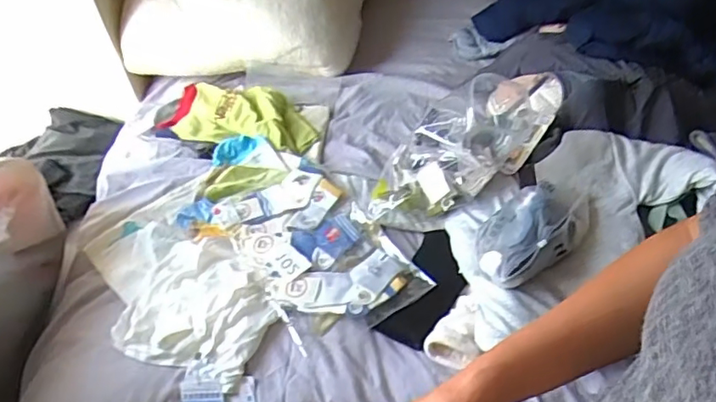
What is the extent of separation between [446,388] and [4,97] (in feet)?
5.103

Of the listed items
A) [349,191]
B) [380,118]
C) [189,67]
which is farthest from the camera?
[189,67]

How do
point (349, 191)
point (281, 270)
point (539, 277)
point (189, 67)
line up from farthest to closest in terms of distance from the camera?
point (189, 67)
point (349, 191)
point (281, 270)
point (539, 277)

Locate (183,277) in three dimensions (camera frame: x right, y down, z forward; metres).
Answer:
(-0.307, 0.135, 1.014)

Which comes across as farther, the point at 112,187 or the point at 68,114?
the point at 68,114

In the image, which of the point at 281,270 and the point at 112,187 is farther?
the point at 112,187

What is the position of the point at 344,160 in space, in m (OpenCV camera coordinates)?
(-0.028, -0.084, 1.198)

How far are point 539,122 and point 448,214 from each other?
0.758 ft

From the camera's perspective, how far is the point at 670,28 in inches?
41.74

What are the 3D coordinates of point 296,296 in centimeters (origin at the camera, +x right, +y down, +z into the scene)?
(-10.2, 15.9, 95.5)

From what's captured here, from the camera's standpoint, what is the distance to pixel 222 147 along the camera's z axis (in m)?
1.234

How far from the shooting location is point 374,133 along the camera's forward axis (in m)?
1.250

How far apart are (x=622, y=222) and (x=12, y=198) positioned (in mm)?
1019

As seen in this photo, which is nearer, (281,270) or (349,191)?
(281,270)

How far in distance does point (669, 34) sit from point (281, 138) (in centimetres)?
78.8

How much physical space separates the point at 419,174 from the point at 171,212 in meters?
0.490

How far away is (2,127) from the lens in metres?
1.577

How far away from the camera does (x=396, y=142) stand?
3.968ft

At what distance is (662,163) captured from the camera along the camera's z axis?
3.106 feet

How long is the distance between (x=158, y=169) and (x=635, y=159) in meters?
0.914

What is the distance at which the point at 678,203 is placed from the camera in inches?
36.00

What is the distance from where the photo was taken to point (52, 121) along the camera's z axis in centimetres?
147.7

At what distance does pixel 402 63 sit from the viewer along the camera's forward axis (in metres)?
1.324
